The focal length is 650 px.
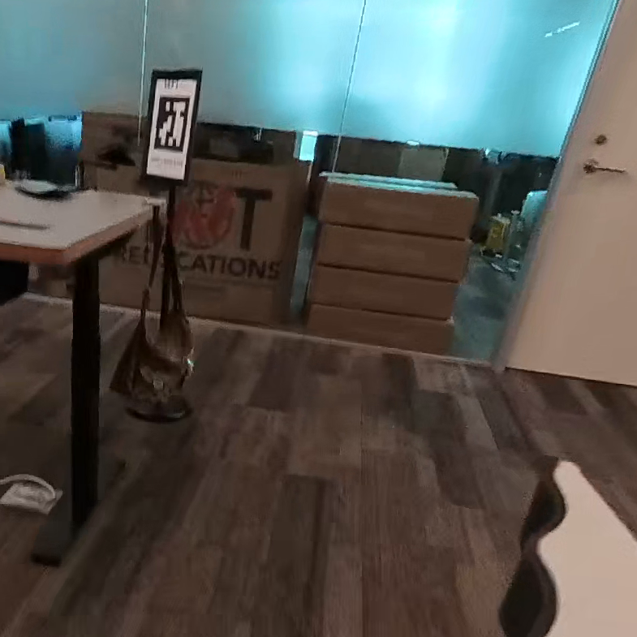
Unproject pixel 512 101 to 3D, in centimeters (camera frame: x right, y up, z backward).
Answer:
(74.1, 81.2, -332.9)

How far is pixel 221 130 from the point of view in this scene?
359.6 cm

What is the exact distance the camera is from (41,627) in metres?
1.228

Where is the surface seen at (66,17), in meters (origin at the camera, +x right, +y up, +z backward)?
(-1.189, 1.311, -3.258)

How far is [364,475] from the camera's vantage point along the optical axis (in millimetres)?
2213

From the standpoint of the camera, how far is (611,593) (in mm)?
93

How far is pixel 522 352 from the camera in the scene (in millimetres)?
3564

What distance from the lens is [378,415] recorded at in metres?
2.719

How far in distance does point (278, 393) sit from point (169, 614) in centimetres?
146.4

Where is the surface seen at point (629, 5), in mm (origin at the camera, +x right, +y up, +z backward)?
(1078, 1059, -3167)

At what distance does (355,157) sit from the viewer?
11.586 feet

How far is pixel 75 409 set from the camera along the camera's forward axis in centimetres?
159.0

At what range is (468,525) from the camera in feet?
6.620
